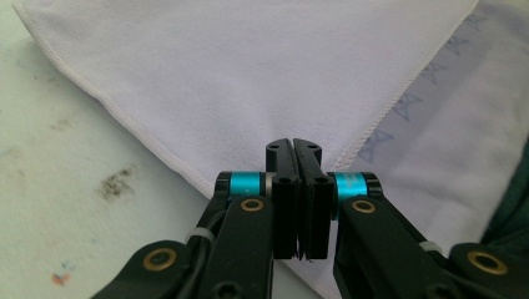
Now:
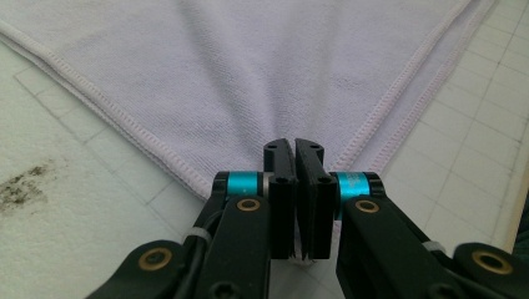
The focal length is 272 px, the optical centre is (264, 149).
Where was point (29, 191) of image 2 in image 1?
[122, 186]
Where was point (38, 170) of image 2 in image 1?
[125, 171]
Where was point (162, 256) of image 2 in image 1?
on the gripper
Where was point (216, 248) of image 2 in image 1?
on the gripper
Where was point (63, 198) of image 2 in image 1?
[145, 192]
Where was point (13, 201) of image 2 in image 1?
[112, 192]
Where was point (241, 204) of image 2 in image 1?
on the gripper
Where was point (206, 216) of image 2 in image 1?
on the gripper
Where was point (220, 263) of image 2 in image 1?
on the gripper
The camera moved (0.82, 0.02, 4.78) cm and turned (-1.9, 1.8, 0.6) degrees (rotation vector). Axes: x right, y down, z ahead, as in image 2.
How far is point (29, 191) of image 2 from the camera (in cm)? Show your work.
Match in image 1: (122, 186)
Lens distortion: small
With the camera's turn undone = (122, 186) rotated by (1.9, -1.8, -0.6) degrees = (112, 179)
Disparity in x = 112 - 29 = 83 px
Pixels from centre = 112 - 264 = -152 px
Depth = (focal length * move right - pixels from centre * move ahead) / disparity = (272 * 0.82 - (-152) * 4.78) / 83 = (223.04 - (-726.56)) / 83 = 949.6 / 83 = 11.4 cm
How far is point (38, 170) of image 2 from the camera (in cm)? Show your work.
Match in image 1: (125, 171)
Lens distortion: small
With the camera's turn undone = (125, 171) rotated by (1.9, -1.8, -0.6) degrees = (115, 164)
Disparity in x = 115 - 38 = 77 px
Pixels from centre = 115 - 264 = -149 px
Depth = (focal length * move right - pixels from centre * move ahead) / disparity = (272 * 0.82 - (-149) * 4.78) / 77 = (223.04 - (-712.22)) / 77 = 935.26 / 77 = 12.1 cm
